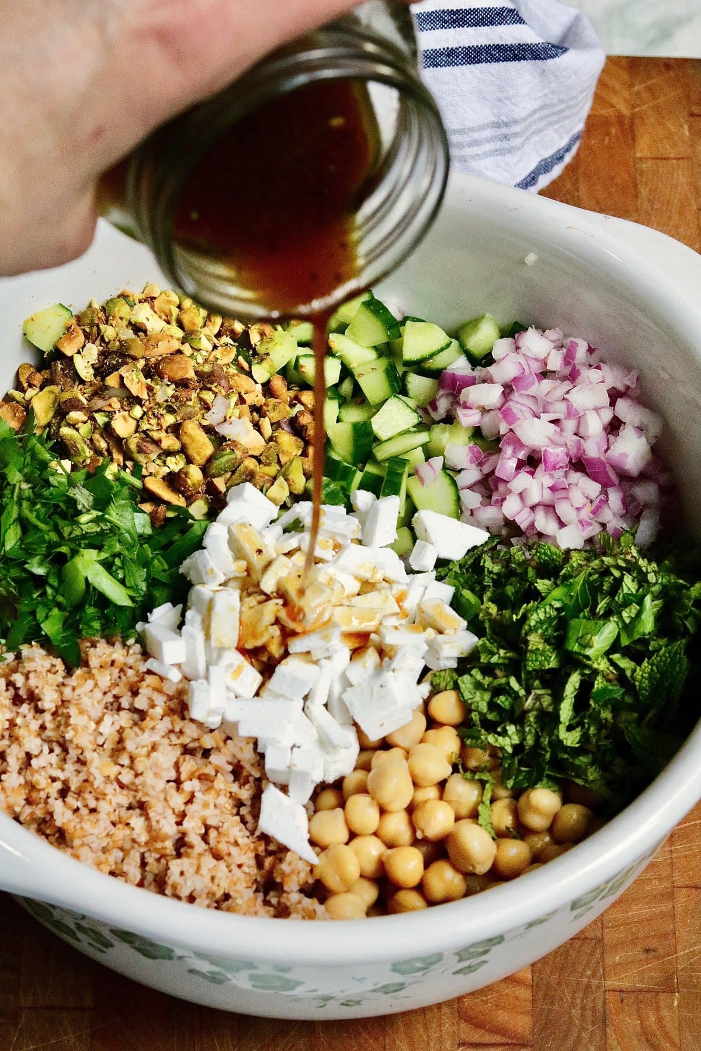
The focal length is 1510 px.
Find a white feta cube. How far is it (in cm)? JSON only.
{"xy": [286, 822], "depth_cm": 36.9}
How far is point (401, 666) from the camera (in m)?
0.390
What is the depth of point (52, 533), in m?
0.396
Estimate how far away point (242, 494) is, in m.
0.414
